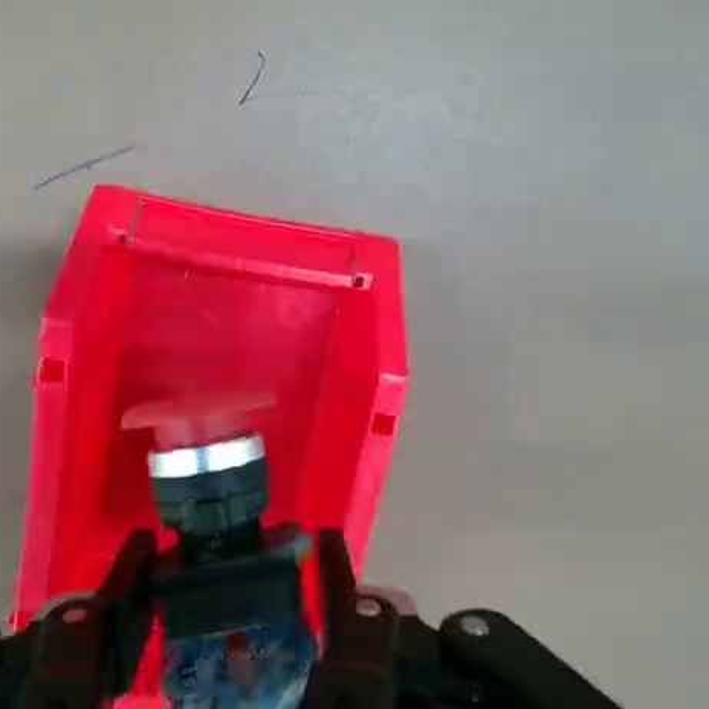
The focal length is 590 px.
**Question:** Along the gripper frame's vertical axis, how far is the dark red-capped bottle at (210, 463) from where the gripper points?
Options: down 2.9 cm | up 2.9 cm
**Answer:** up 2.9 cm

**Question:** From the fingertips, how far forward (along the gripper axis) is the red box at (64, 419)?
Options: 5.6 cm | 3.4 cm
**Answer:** 3.4 cm

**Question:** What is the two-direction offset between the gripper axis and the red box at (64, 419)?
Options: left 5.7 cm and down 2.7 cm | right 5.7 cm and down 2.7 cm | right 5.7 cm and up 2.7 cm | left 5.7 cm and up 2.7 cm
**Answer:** left 5.7 cm and up 2.7 cm

